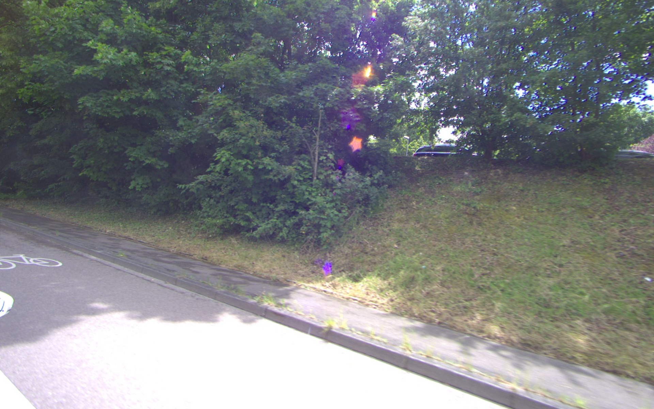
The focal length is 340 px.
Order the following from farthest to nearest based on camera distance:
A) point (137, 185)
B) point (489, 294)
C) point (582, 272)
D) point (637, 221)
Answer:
point (137, 185) > point (637, 221) > point (582, 272) > point (489, 294)

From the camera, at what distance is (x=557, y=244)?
689 cm

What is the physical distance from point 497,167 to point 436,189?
2473 millimetres

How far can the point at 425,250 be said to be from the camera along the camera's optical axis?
744 cm

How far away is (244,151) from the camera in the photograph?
8.58 m

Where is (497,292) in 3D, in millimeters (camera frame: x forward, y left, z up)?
(5704, -2874, -1294)

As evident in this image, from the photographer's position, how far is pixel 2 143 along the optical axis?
16854mm

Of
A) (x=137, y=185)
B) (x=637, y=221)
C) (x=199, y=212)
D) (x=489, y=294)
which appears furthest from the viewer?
(x=137, y=185)

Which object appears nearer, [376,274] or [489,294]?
[489,294]

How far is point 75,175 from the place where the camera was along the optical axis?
13.8 metres

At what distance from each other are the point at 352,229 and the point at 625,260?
554cm

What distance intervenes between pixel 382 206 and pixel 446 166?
164 inches

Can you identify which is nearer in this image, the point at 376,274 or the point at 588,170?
the point at 376,274

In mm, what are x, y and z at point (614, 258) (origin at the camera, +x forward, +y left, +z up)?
(6266, -5339, -809)

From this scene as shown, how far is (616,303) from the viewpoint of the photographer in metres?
5.26

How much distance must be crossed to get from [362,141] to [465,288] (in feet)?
20.5

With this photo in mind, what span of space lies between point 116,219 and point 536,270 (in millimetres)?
12714

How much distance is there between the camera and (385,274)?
6672mm

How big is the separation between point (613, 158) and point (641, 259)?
5204mm

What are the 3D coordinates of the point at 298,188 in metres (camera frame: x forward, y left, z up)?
(8.65, 0.77, 0.62)

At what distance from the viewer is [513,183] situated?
9.84 metres

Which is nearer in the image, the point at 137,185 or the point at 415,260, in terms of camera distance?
the point at 415,260

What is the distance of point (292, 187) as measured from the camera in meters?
8.49
